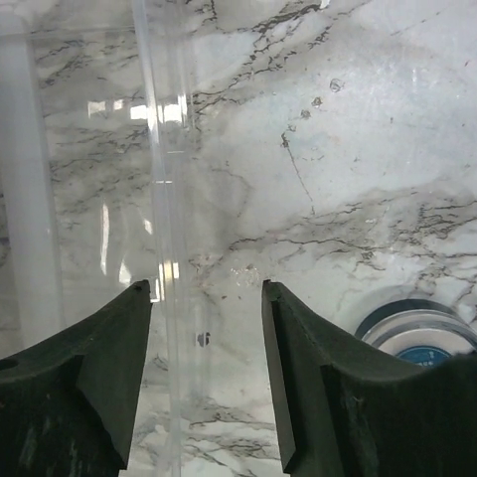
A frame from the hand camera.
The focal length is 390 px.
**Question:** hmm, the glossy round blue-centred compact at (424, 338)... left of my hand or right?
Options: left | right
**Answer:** right

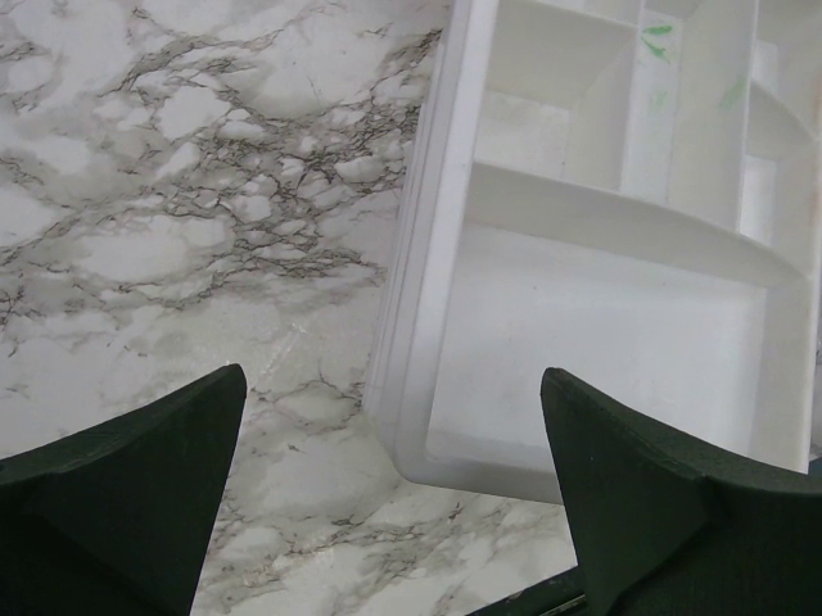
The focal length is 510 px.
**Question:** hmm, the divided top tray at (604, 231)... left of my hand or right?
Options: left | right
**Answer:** right

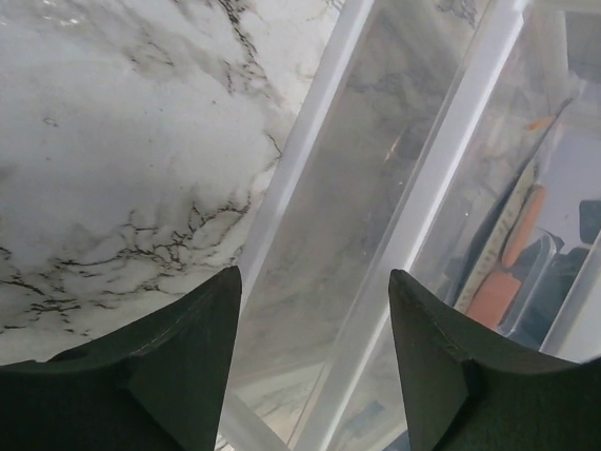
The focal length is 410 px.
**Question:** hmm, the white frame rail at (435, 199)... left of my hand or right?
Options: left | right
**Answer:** right

